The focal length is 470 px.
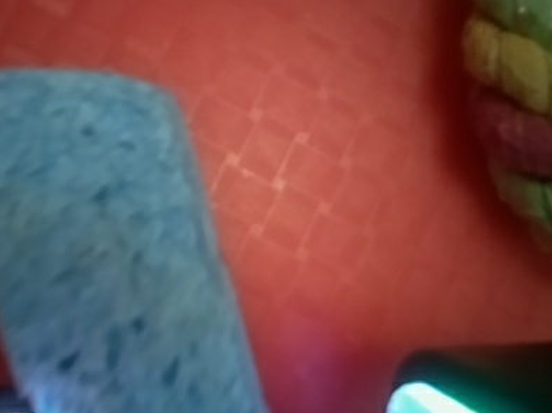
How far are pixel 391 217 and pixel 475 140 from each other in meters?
0.020

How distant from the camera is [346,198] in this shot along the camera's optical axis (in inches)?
3.02

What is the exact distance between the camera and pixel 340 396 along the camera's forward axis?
73 millimetres

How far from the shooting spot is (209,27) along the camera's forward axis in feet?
0.245

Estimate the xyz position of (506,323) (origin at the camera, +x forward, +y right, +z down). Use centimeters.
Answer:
(8.1, 3.9, 2.0)

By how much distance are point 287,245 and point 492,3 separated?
0.152ft

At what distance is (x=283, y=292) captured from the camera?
0.073 meters

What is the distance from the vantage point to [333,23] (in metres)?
0.079

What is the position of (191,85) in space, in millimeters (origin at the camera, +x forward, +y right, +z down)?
(73, -13, -19)

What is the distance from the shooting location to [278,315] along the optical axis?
7.3 centimetres

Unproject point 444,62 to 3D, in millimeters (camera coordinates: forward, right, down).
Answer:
(83, 28, -24)

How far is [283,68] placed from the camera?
77mm

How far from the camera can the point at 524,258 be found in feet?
0.270

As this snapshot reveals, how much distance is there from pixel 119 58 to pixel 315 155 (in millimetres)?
34

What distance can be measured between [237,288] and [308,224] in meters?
0.015

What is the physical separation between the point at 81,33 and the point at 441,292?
7.1 cm

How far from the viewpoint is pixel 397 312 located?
7.7 cm

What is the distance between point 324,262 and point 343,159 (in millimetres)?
17
